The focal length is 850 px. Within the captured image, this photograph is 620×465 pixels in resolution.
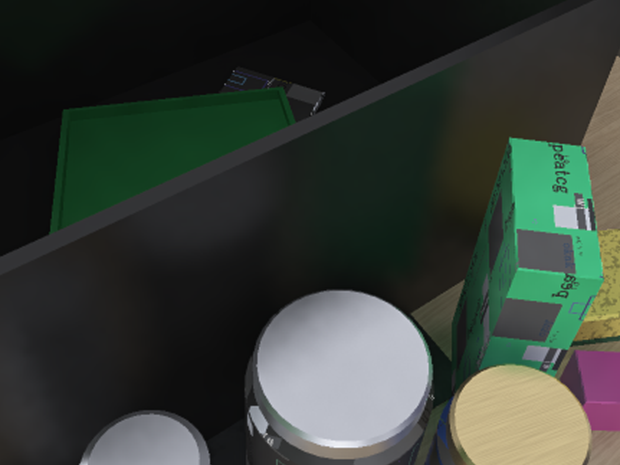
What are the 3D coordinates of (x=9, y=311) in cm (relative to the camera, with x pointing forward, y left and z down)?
(32.7, 11.1, 2.9)

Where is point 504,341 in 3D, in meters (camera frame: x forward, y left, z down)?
(0.428, -0.098, 0.055)

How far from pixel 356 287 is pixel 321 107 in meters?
0.222

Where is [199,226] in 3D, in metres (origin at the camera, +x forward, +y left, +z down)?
(0.363, 0.046, -0.003)

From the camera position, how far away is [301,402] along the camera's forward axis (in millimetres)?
371

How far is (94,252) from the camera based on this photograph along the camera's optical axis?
33.3cm

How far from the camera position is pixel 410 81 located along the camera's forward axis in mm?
389

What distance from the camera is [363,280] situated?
494 millimetres

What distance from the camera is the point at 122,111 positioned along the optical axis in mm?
636

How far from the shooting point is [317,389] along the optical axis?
1.229 ft

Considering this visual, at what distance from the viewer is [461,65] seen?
1.319ft

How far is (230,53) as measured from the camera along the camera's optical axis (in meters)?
0.729

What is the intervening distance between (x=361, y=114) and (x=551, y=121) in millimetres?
178

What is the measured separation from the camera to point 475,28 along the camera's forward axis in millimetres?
584
